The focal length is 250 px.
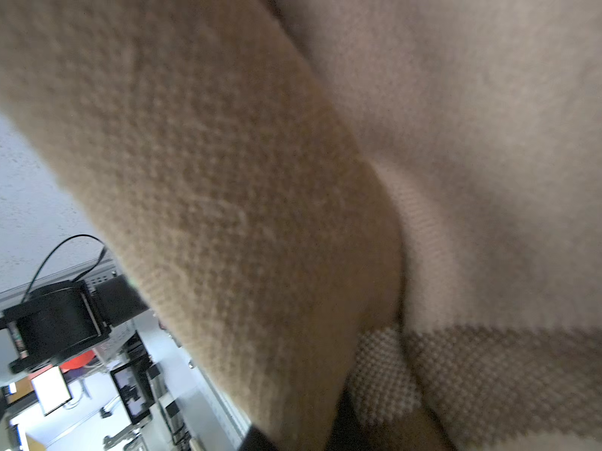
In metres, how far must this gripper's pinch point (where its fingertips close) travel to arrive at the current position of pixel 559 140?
0.093

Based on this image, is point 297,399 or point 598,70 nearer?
point 598,70

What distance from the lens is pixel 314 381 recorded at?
65 mm

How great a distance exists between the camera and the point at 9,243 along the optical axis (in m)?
0.528

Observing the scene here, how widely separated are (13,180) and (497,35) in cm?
71.6

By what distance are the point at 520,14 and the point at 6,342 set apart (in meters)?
0.425

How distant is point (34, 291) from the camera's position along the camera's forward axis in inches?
11.38

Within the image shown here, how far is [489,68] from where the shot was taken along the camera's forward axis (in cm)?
4.7

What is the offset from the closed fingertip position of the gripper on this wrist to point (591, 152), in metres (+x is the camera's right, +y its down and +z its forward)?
(0.048, -0.061, -0.053)

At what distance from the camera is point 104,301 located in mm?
336

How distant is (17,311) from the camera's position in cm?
27.2

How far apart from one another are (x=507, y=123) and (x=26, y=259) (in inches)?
32.84

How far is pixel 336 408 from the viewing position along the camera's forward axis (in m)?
0.065

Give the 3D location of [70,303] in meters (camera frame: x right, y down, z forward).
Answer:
(-0.274, 0.087, 0.306)

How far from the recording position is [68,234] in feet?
1.971

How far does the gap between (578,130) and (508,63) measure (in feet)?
0.053

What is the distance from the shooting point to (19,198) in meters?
0.497

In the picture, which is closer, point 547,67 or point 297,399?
point 547,67

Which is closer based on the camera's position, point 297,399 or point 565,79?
point 565,79

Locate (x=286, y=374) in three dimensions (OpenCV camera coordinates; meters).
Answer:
(-0.003, 0.034, 0.063)

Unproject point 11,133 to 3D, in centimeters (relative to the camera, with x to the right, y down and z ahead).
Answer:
(-49.5, -14.7, 43.7)
